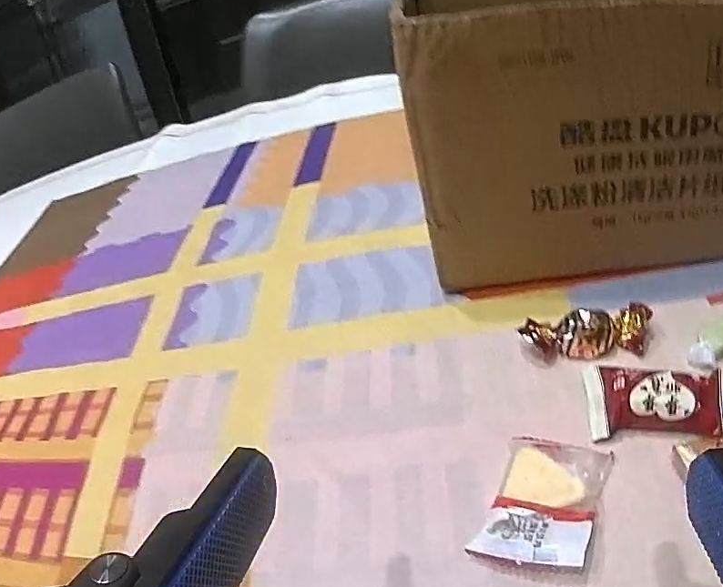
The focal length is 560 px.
> Give me the range from the camera to pixel column 648, row 257. (Unit: cm)
26.8cm.
> What depth would a depth sensor at the camera report for pixel column 182, row 10 (cm)?
305.4cm.
> how far away is pixel column 337, row 494 from the camera in this shot
(Unit: cm)
22.5cm.
> please estimate depth for pixel column 118, row 176
(Unit: cm)
62.8cm.
> Tell me which of pixel column 387, row 321 and pixel column 354, row 60 sits nearer to the lens.
Pixel column 387, row 321.
> What is the depth value of pixel column 306, row 136 (cm)?
54.9cm.
> Not the pixel distance, the real one: how far is pixel column 387, row 321 from pixel column 306, row 136 (cm)?
31.1cm.
> In the actual world, pixel column 354, row 60 is how far from pixel column 337, row 494 (cm)?
59.3cm.
